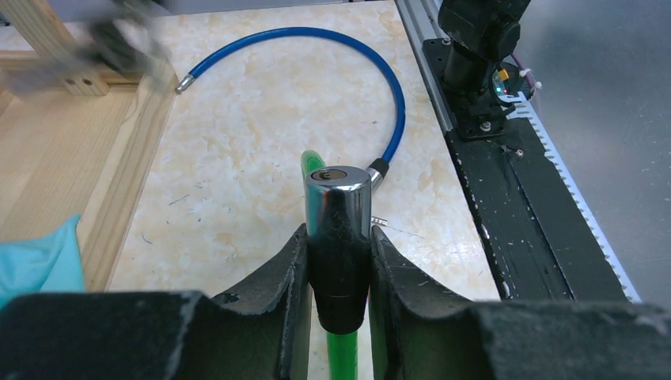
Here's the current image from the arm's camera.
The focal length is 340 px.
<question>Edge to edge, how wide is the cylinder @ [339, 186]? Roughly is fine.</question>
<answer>2 centimeters.</answer>
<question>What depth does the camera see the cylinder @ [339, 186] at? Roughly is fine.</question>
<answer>10 centimeters.</answer>
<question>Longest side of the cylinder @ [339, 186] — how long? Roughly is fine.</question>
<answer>6 centimeters.</answer>
